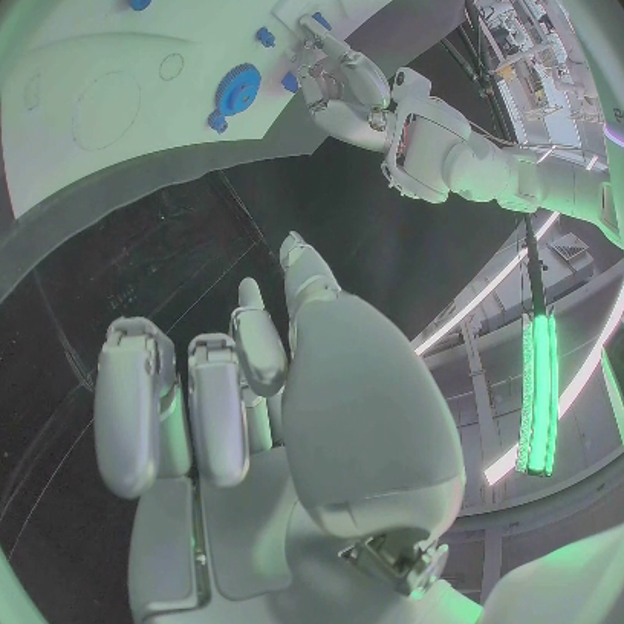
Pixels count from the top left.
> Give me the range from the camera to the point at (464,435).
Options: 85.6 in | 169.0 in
85.6 in
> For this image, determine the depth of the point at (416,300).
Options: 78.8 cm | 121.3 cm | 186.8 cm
121.3 cm
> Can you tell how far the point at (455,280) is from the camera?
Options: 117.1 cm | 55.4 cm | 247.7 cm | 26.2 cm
117.1 cm
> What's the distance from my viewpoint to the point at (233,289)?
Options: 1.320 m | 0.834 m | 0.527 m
0.834 m
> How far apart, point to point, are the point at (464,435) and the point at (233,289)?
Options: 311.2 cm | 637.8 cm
311.2 cm
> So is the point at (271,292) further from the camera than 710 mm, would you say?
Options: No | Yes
Yes
